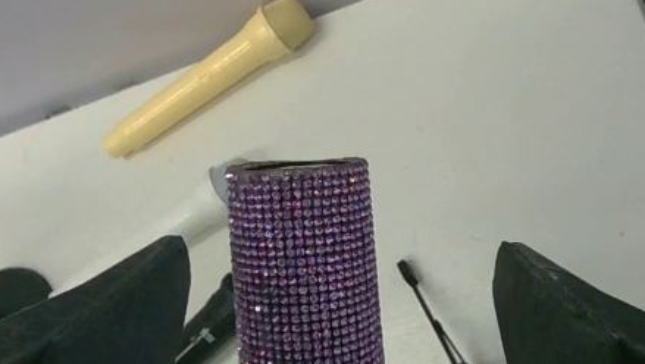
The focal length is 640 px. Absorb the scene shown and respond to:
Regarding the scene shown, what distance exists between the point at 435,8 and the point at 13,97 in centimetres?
43.2

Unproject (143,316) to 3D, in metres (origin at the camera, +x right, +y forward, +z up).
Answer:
(-0.032, 0.118, -0.024)

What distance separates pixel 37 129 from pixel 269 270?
62.5cm

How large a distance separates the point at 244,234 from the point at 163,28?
0.487 m

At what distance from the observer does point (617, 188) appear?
48.0cm

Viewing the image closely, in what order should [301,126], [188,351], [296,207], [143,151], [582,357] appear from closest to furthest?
[582,357], [296,207], [188,351], [301,126], [143,151]

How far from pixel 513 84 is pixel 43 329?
0.490 m

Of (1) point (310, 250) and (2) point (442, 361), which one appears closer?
(1) point (310, 250)

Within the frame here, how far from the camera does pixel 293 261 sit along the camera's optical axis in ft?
0.487

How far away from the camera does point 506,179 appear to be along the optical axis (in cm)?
51.1

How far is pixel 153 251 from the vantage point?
5.19 inches

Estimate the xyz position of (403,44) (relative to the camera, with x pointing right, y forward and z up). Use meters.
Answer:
(0.073, 0.570, 0.124)

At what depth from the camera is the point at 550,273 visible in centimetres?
11.4

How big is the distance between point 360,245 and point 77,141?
584mm

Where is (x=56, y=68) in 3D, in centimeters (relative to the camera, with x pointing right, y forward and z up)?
(-25.6, 62.4, 11.0)

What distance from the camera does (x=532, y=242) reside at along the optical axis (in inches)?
19.44

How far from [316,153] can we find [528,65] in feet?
0.649

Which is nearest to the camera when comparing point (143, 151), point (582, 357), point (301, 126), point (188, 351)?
point (582, 357)

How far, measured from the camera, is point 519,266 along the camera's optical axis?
0.413ft

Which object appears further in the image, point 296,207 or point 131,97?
point 131,97

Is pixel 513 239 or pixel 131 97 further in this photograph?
pixel 131 97

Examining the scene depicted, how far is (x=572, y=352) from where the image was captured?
0.315 feet

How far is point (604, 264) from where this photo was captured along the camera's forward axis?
0.472m
